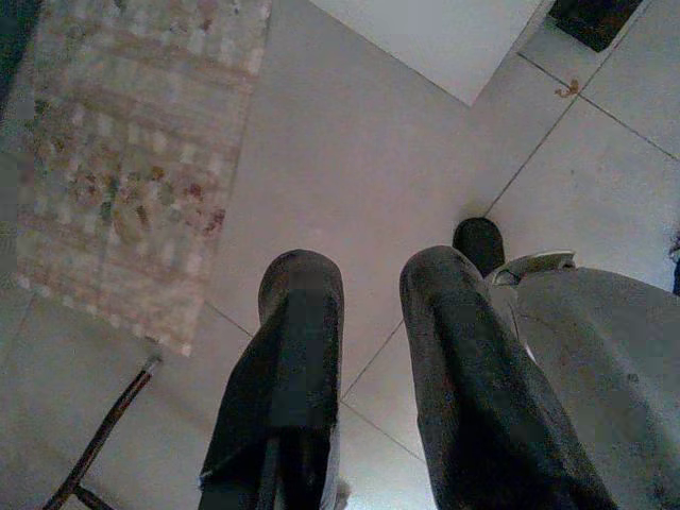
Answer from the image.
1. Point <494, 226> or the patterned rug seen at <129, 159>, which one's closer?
Weighing the patterned rug seen at <129, 159> against point <494, 226> for camera distance, the nearer is point <494, 226>.
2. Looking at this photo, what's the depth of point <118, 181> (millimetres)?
Relative to the camera, point <118, 181> sits at a depth of 745 millimetres.
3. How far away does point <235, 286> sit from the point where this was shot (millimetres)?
Point <235, 286> is at a depth of 735 millimetres.
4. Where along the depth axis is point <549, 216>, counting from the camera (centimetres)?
From the viewpoint of this photo, point <549, 216> is 60.3 centimetres away.
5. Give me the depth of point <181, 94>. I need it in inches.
The distance between the lens and point <181, 94> is 27.2 inches.
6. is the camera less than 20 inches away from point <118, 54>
no
